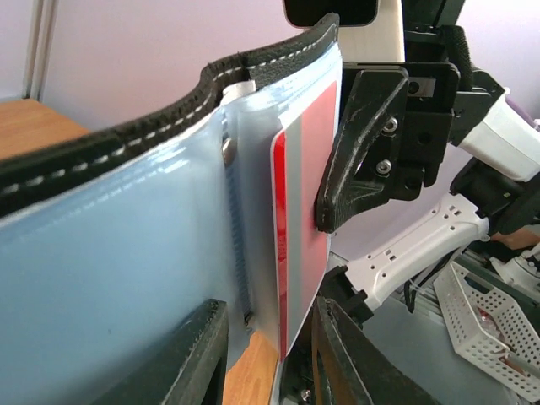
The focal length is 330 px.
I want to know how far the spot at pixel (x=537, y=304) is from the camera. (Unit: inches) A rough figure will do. 45 inches, roughly.
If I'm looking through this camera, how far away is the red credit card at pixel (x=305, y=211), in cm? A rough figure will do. Estimated at 10 centimetres.
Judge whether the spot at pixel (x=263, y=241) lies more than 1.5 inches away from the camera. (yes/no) Yes
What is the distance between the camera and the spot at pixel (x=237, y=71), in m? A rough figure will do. Around 0.07 metres.
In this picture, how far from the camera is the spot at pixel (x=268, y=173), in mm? Estimated at 78 millimetres.
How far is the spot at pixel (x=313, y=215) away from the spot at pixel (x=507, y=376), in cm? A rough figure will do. About 83 centimetres, straight-line.
